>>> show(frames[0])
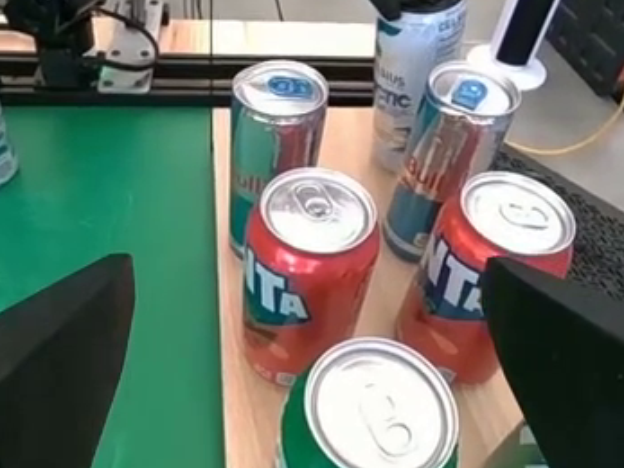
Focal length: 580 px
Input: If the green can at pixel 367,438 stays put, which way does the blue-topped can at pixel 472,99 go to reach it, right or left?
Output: left
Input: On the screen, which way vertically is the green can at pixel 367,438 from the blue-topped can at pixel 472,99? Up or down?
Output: down
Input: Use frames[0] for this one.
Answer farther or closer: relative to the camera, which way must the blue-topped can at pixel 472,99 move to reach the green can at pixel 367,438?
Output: closer
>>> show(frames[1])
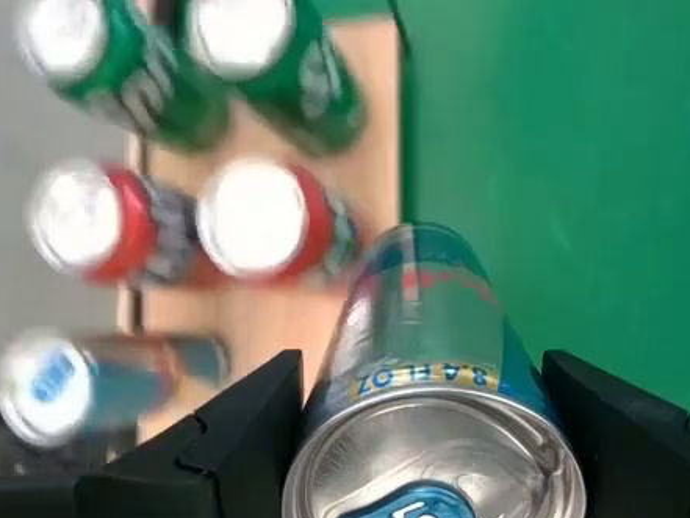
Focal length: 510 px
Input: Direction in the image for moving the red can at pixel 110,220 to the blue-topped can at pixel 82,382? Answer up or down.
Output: down
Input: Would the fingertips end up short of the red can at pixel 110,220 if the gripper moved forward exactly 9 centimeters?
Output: yep
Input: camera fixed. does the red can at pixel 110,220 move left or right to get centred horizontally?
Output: right
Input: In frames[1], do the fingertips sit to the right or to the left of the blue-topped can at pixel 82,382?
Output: right
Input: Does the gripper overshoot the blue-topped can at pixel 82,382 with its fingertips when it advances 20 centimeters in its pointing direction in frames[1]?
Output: yep
